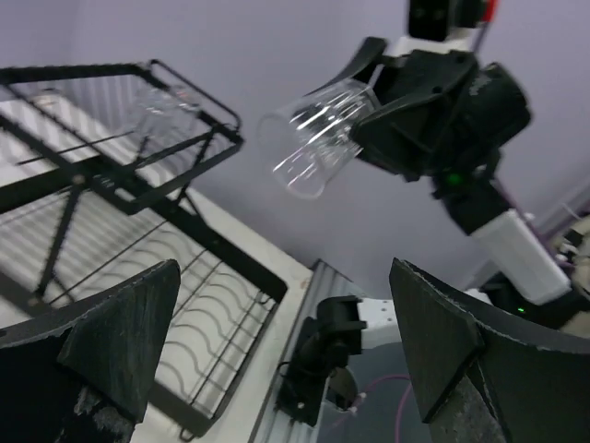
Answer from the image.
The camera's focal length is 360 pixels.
I'm trying to figure out if pixel 370,199 or pixel 368,90 is closer to the camera. Which?
For pixel 370,199 versus pixel 368,90, closer to the camera is pixel 368,90.

Estimate depth: pixel 322,396. No need to be exact.
Along the camera's viewing axis, pixel 322,396 is 57 cm out.

Distance, pixel 379,328 to pixel 322,396? No need to be exact.
The segment joining pixel 379,328 and pixel 322,396 has a length of 15 cm.

Say the depth of pixel 90,50. No need to be exact.
The camera sees pixel 90,50 at a depth of 79 cm.

Which lies at a shorter distance from the camera: pixel 532,143 or pixel 379,328?
Of pixel 532,143 and pixel 379,328, the one in front from the camera's view is pixel 379,328.

What's the camera's distance to pixel 183,418? No need to be exact.
From where the picture was taken, pixel 183,418 is about 41 cm away.

